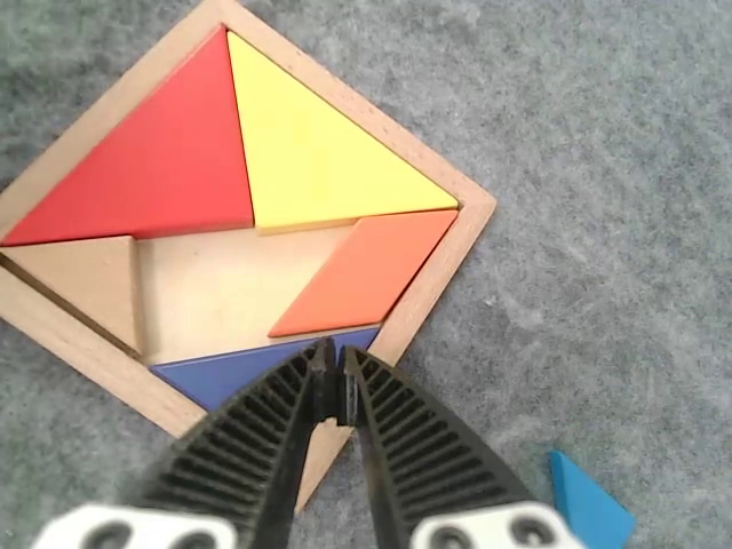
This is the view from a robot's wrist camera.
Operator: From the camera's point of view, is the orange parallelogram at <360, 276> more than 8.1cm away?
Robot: Yes
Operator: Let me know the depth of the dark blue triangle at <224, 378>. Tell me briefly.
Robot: 15.1cm.
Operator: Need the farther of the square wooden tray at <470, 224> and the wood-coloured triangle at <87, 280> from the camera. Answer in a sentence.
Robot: The farther one is the square wooden tray.
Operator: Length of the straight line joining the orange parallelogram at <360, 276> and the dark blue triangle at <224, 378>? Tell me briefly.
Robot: Around 5.1cm, point to point.
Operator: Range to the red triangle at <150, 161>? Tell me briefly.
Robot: 15.7cm, roughly.
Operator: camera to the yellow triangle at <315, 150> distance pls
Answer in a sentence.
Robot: Its depth is about 17.0cm.
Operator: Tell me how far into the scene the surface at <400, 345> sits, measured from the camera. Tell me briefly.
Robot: 16.4cm, roughly.
